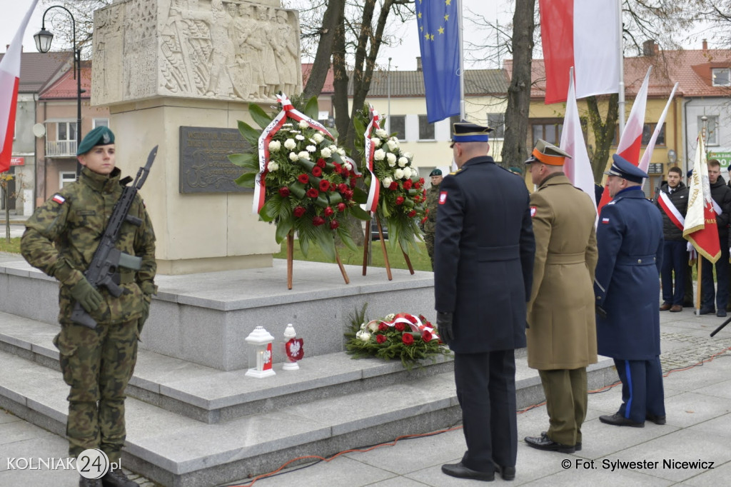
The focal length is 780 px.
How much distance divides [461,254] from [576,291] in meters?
1.11

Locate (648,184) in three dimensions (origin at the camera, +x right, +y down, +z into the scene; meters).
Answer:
(18.10, -3.77, 49.84)

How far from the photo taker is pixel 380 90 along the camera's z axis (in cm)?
5069

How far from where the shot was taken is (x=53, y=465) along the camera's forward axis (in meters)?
5.13

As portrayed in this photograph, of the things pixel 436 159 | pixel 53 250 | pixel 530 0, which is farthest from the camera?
pixel 436 159

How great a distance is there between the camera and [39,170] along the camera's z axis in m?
55.6

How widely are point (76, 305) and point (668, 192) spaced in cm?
1006

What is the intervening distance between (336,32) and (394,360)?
46.1ft

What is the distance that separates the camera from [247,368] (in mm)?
6418

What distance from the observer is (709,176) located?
11.9 metres

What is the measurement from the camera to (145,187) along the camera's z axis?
8445mm

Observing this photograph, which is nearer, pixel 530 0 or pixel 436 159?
pixel 530 0

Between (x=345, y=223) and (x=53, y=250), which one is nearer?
(x=53, y=250)

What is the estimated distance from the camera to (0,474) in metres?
4.95

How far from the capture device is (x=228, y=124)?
28.4 ft

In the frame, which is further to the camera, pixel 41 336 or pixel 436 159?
pixel 436 159

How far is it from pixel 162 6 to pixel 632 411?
5.99 meters

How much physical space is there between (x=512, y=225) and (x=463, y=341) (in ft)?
2.62

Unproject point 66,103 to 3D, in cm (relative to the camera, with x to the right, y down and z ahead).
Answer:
(-2082, -975, 5419)

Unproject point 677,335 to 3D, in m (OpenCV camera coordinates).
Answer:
(4.11, 1.22, 10.25)

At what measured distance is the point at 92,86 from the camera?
9141mm

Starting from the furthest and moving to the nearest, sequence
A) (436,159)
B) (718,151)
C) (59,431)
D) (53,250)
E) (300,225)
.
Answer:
(436,159), (718,151), (300,225), (59,431), (53,250)

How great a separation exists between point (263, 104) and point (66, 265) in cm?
492
